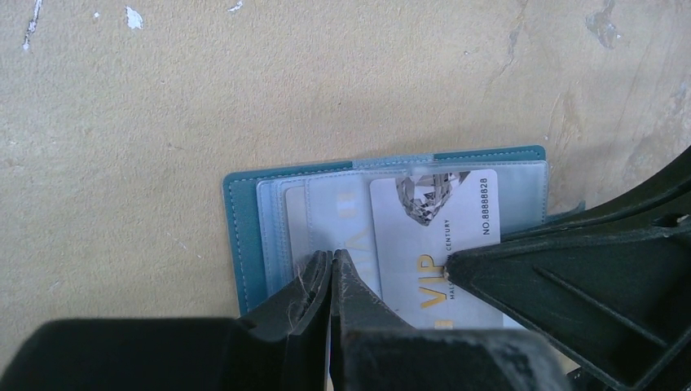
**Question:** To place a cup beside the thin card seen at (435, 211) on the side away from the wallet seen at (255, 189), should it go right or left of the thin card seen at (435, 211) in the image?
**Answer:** right

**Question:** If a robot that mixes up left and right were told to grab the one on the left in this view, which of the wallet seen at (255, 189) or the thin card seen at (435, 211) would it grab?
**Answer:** the thin card

